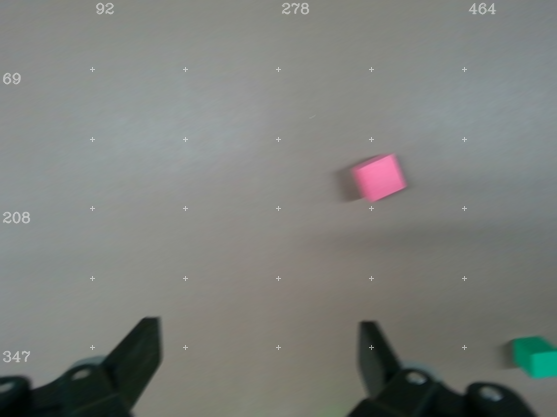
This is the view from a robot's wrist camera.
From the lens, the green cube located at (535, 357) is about 0.60 m away.
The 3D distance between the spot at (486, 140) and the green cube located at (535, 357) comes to 0.40 m.
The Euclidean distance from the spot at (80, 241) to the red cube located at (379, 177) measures 0.56 m.
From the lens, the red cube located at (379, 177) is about 0.54 m away.
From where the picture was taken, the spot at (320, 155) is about 0.60 m away.
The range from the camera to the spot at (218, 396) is 0.68 m.
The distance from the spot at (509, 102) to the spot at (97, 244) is 0.79 m.
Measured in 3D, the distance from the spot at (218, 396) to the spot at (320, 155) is 0.52 m.
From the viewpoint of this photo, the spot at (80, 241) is 0.63 m away.
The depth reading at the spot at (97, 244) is 0.64 m.
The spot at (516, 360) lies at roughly 0.65 m from the camera.
